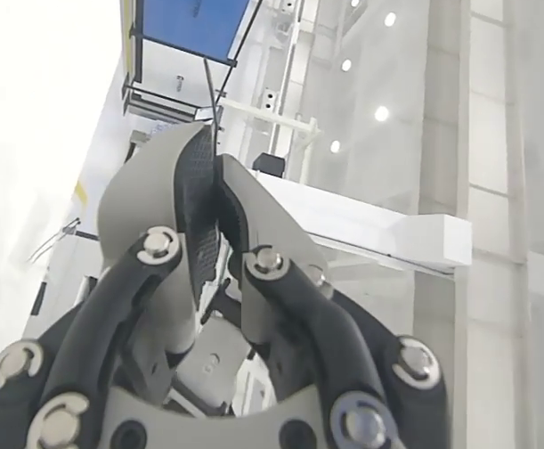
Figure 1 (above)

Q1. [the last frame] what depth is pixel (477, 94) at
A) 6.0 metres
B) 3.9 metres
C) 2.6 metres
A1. B

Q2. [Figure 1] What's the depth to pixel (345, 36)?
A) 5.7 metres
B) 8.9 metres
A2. A

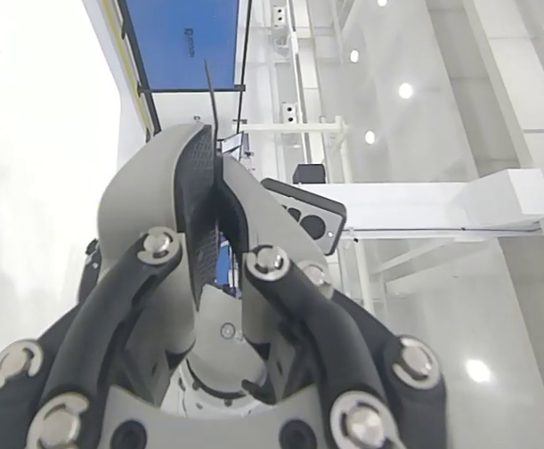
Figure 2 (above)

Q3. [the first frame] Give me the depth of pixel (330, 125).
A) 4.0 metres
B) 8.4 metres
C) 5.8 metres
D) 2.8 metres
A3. C

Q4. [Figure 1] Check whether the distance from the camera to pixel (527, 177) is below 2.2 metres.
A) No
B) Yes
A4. A

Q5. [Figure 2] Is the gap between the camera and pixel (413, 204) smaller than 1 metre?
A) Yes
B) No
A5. B

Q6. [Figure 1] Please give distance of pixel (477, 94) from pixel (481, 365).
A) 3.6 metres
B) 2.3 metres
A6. B

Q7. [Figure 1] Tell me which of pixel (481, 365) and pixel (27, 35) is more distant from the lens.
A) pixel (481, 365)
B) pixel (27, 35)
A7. A

